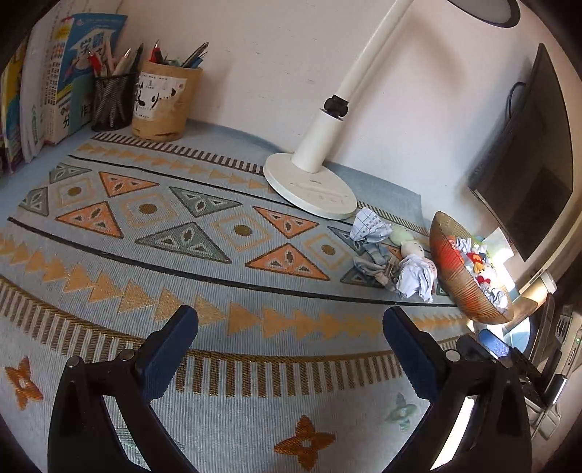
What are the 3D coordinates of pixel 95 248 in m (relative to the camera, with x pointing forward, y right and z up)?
(0.133, -0.158, -0.004)

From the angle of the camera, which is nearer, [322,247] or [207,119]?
[322,247]

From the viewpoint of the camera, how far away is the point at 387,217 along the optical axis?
0.41m

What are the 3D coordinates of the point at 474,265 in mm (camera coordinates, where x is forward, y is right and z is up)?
(317, 357, -42)

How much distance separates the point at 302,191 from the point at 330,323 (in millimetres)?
176

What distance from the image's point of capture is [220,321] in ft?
0.48

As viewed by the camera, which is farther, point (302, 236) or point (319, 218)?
point (319, 218)

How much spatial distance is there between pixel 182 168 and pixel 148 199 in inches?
3.03

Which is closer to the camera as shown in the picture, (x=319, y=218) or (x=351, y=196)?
(x=319, y=218)

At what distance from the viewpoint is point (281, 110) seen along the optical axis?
1.125 ft

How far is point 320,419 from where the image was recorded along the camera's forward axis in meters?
0.12

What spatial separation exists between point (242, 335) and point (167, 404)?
74mm

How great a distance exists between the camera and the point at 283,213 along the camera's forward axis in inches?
10.57

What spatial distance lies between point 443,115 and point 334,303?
466mm

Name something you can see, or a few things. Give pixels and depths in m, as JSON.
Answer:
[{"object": "pen holders", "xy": [146, 98], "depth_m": 0.215}]

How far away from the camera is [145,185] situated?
204mm

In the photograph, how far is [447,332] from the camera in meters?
0.24

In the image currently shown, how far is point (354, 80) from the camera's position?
0.25m
